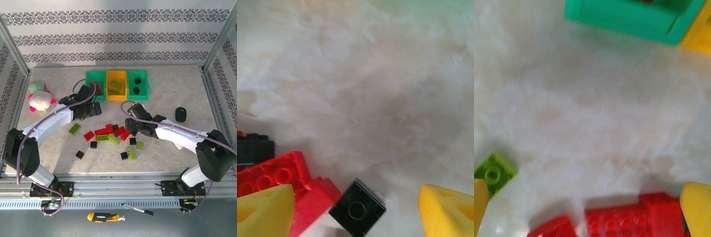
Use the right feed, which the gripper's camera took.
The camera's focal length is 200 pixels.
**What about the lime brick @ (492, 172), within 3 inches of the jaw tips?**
no

